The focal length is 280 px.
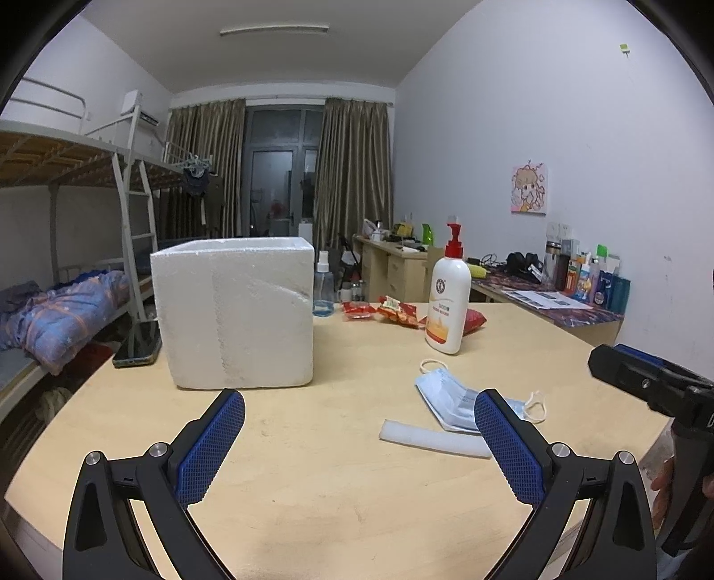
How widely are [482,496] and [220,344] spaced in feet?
0.946

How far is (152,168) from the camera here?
1.662m

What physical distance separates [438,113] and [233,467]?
297.3 centimetres

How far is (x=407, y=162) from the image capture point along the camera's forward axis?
3.015m

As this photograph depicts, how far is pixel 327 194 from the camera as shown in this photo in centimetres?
344.6

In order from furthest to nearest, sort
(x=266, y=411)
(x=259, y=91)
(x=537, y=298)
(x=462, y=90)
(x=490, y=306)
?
(x=259, y=91) > (x=462, y=90) > (x=537, y=298) > (x=490, y=306) > (x=266, y=411)

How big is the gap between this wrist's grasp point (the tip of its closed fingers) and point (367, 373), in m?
0.228

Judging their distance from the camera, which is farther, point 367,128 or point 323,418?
point 367,128

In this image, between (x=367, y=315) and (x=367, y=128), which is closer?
(x=367, y=315)

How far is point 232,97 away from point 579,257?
435.8 centimetres

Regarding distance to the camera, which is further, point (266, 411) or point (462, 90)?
point (462, 90)

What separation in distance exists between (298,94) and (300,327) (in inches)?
162.75

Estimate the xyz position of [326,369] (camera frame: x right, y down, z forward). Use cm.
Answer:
(-4.3, 7.7, 35.5)

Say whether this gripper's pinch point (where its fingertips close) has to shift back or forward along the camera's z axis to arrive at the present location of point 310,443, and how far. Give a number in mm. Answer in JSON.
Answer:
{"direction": "forward", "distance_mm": 95}

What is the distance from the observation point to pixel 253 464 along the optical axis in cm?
19.2

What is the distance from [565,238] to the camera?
1.048 metres

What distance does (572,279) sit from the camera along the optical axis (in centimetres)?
94.8

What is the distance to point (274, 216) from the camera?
11.731 feet

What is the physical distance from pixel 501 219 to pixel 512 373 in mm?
1532

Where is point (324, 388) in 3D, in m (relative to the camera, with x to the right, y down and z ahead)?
(-0.040, 0.092, 0.312)

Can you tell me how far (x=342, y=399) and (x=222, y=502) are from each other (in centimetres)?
17.3

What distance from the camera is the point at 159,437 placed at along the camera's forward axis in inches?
7.57

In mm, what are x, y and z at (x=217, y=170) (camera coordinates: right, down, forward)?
(-1915, -1886, 3003)

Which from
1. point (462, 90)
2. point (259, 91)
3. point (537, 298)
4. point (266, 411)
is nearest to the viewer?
point (266, 411)

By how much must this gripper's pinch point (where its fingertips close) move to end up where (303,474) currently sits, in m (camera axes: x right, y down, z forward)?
(-0.044, 0.097, 0.060)

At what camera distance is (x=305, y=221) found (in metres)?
3.682

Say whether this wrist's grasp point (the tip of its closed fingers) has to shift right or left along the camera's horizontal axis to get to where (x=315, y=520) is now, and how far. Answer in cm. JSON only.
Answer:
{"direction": "left", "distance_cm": 3.0}
